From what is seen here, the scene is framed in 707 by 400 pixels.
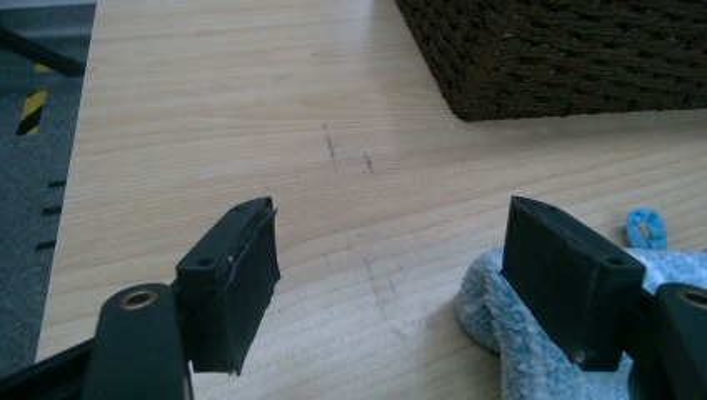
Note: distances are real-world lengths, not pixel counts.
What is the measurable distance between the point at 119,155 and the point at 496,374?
9.17 inches

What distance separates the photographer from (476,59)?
0.22m

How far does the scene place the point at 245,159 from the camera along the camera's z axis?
21.8 cm

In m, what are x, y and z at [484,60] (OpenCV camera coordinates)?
(0.078, -0.084, 0.216)

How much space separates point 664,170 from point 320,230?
0.24m

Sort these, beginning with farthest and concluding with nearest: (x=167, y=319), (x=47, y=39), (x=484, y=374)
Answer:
(x=47, y=39) → (x=484, y=374) → (x=167, y=319)

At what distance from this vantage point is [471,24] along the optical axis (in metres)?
0.22

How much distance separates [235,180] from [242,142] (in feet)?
0.10

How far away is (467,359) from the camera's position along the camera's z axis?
0.536 feet

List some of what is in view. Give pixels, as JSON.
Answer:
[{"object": "blue cloth", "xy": [534, 332]}]

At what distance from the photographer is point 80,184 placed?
7.81 inches

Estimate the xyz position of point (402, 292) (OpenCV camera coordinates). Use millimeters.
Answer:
(24, 46, 179)

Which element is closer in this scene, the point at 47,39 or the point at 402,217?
the point at 402,217

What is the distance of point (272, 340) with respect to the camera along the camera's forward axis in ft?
0.53

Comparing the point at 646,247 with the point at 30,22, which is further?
the point at 30,22

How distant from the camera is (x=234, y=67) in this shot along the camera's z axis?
268 mm

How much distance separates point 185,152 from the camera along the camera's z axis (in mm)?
217

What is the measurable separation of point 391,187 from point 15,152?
115.8 centimetres
